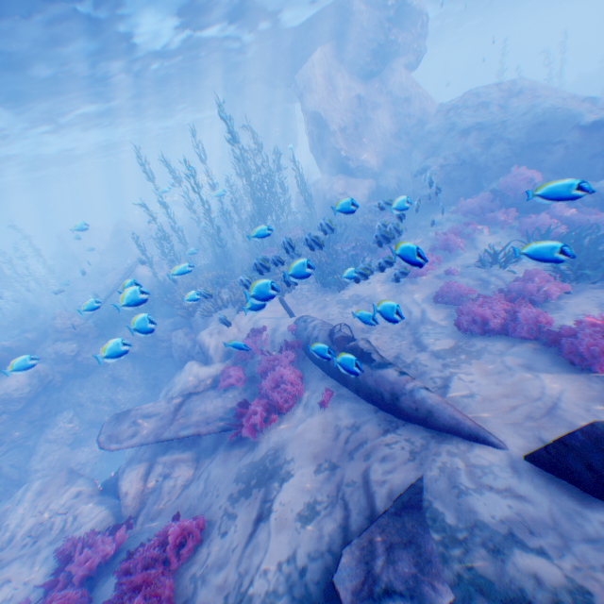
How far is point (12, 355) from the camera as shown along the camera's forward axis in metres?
13.9

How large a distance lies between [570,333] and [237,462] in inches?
292

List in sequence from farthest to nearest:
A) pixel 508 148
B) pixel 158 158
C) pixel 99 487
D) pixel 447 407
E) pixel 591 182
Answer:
pixel 158 158, pixel 508 148, pixel 591 182, pixel 99 487, pixel 447 407

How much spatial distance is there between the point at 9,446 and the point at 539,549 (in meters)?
18.8

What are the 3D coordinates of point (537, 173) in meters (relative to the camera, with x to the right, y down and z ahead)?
(9.64, -5.28, 12.37)

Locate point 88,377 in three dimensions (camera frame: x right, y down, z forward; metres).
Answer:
(-11.00, 3.91, 15.55)

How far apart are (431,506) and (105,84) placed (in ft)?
87.3

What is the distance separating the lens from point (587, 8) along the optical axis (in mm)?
65375

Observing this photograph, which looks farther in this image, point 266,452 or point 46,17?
point 46,17

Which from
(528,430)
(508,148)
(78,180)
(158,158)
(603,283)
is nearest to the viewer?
(528,430)

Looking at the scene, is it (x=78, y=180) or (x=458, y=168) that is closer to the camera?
(x=458, y=168)

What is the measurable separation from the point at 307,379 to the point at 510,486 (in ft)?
18.3

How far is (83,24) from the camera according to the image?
496 inches

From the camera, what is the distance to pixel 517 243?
1166 centimetres

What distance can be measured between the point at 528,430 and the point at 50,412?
745 inches

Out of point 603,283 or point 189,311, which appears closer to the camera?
point 603,283

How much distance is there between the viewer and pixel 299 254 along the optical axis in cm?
1159

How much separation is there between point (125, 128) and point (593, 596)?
137 feet

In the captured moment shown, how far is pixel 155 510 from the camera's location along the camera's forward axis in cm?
692

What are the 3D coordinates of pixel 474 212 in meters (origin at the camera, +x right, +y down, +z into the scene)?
(7.63, -3.95, 13.38)

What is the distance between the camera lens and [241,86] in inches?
1024

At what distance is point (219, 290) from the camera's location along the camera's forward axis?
14.3 metres

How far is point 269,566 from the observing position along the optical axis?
3.96 meters
